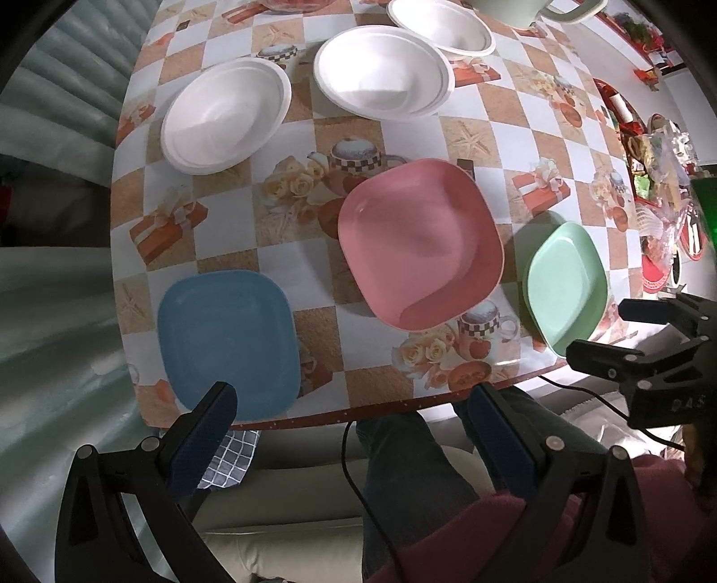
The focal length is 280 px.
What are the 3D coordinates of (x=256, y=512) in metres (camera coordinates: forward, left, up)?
(0.608, 0.295, -0.625)

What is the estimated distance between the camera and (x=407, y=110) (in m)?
0.21

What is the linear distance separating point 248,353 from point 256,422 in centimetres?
7.6

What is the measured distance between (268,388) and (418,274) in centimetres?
17.2

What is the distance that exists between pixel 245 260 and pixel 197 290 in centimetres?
5.6

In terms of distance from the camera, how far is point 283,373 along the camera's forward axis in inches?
9.43

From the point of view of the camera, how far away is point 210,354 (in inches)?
9.15

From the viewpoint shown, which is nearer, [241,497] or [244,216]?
[244,216]

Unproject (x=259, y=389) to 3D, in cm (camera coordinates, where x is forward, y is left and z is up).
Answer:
(24.1, 9.0, -8.1)

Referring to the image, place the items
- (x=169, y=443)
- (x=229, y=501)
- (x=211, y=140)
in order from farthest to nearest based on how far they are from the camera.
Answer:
(x=229, y=501)
(x=211, y=140)
(x=169, y=443)

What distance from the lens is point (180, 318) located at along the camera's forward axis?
0.740 feet

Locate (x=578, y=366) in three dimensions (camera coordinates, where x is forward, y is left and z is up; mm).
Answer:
(142, -159, -44)

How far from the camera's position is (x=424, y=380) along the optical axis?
0.808ft

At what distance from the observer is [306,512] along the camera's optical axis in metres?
0.64

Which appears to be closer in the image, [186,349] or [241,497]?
[186,349]

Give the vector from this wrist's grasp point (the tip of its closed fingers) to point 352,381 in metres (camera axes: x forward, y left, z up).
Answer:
(0.113, 0.002, -0.036)

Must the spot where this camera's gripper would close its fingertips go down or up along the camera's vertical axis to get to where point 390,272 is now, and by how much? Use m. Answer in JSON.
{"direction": "up", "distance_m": 0.062}

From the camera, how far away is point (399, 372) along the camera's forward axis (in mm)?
244

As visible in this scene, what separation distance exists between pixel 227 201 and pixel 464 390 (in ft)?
0.95

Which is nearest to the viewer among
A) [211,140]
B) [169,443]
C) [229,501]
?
[169,443]

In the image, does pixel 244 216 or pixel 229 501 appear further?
pixel 229 501

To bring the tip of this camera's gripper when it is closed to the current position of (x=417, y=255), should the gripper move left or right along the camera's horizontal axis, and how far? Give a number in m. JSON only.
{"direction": "right", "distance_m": 0.054}

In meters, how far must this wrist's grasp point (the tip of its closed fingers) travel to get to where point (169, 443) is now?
0.09

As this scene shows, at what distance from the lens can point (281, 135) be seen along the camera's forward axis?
8.19 inches

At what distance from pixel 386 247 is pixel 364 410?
0.498 feet

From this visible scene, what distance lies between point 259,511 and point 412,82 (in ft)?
3.29

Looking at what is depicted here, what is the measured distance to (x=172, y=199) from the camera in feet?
0.69
